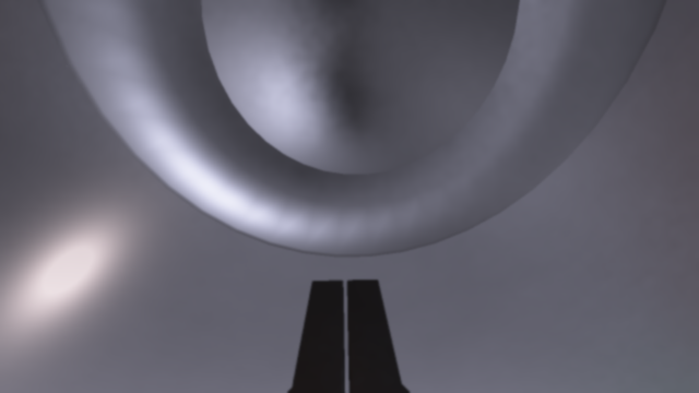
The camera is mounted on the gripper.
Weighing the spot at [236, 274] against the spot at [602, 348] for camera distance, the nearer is the spot at [236, 274].
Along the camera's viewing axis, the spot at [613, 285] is 26 cm out.
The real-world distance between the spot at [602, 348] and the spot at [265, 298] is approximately 36 cm.
